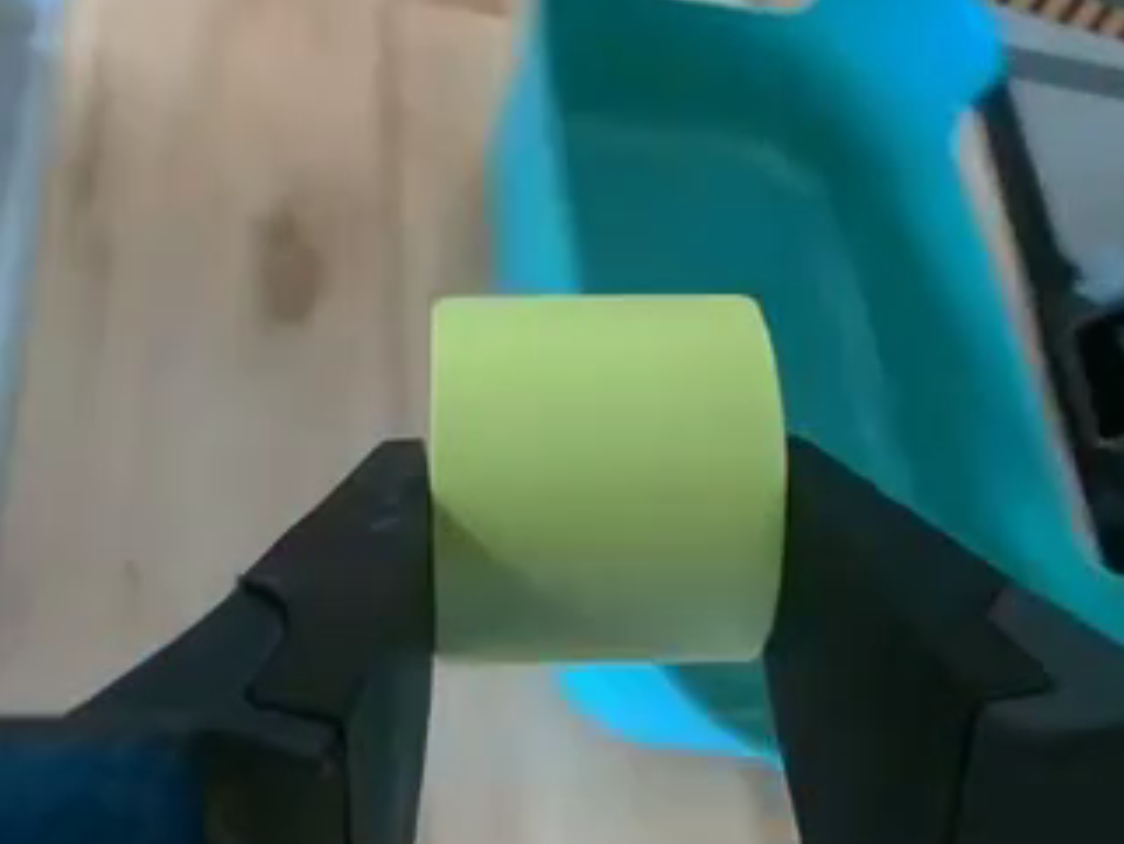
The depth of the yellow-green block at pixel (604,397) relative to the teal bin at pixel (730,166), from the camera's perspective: closer.
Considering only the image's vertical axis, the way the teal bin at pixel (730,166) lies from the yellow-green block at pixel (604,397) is up.
